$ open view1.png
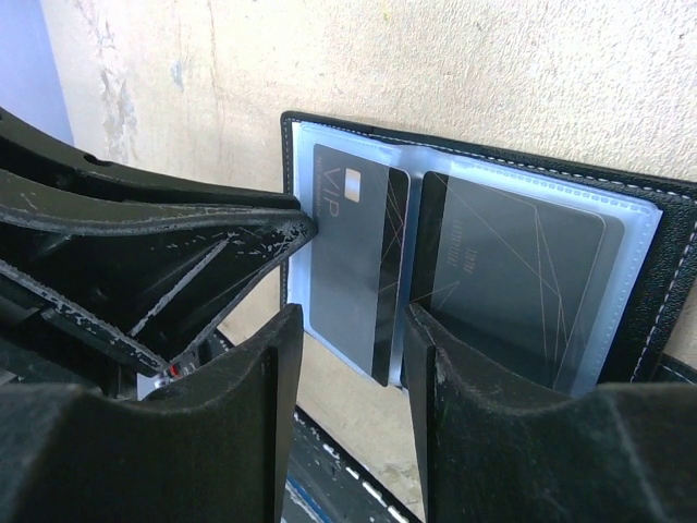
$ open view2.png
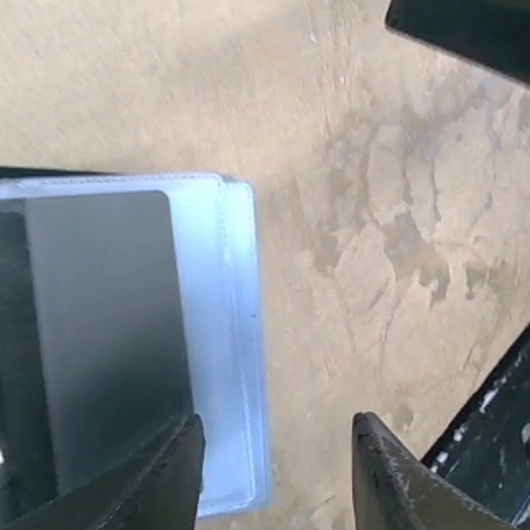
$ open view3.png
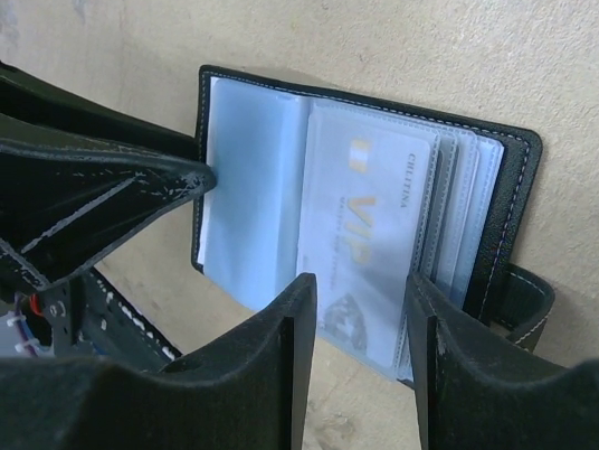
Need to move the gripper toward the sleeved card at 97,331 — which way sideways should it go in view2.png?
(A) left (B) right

(A)

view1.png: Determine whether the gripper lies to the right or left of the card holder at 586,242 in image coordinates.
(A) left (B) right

(A)

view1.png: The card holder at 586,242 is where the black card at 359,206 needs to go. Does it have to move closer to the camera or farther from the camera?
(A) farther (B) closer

(B)

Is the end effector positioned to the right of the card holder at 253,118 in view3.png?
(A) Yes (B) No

(A)

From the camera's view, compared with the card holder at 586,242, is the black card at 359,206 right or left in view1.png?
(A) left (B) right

(A)

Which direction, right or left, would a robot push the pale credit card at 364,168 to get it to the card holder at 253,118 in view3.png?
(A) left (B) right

(A)

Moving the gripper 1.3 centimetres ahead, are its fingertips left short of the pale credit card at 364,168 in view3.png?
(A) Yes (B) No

(A)

